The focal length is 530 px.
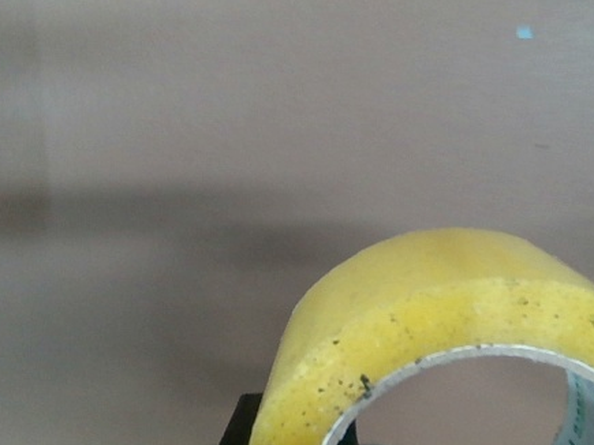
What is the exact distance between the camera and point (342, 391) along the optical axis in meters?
0.115

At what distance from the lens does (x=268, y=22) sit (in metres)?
0.321

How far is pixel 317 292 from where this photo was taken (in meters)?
0.144

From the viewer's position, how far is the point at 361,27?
309 millimetres

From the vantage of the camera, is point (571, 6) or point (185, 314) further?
point (185, 314)

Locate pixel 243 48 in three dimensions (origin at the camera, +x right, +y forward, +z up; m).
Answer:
(-0.032, 0.326, 0.106)

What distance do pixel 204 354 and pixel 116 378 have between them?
7.0 centimetres

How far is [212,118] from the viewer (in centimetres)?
33.7

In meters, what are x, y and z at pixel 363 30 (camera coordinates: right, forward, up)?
(0.039, 0.309, 0.113)

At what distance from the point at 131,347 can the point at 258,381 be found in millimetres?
93

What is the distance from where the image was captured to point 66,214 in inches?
14.52

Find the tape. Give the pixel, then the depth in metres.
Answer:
(492, 351), 0.111 metres

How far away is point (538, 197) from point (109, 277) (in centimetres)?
28.3

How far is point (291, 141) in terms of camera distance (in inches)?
12.92

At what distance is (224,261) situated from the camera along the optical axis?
0.350 m

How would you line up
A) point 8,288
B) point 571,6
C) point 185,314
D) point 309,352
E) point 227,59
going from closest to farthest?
point 309,352 < point 571,6 < point 227,59 < point 185,314 < point 8,288

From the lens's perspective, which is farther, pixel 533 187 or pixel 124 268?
pixel 124 268

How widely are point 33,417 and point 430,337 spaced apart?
0.385 m
